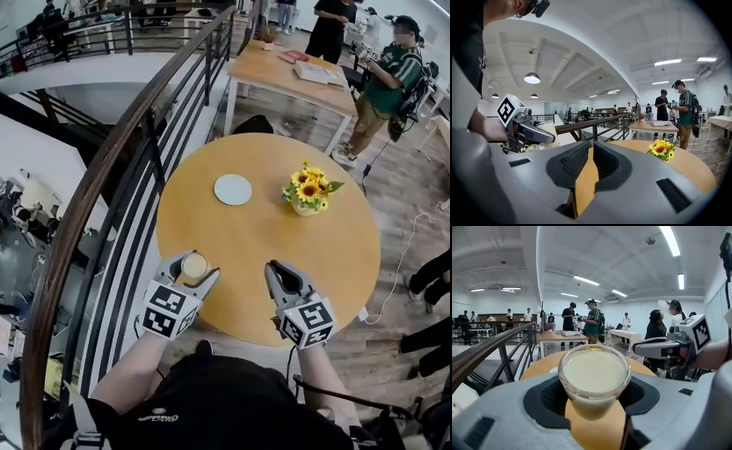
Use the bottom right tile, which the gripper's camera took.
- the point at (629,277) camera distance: 3.49 meters
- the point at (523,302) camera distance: 4.54 meters
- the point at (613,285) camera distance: 4.45 meters
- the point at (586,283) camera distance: 4.48 meters
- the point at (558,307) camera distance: 5.94 meters
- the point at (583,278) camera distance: 2.69 meters
